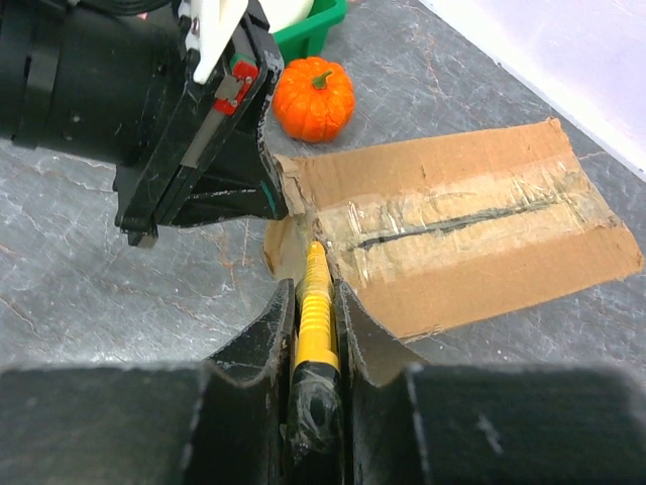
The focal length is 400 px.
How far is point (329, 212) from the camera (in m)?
0.222
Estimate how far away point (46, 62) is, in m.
0.117
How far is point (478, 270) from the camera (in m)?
0.222
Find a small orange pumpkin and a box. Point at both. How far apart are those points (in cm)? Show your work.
Small orange pumpkin: pixel (315, 96), depth ≈ 35.0 cm
Box: pixel (451, 231), depth ≈ 22.9 cm
Difference in the image plane ≈ 14.8 cm
Depth difference = 35.0 - 22.9 = 12.1 cm
Straight-line distance = √(difference in the image plane² + depth difference²) = √(14.8² + 12.1²) = 19.1 cm
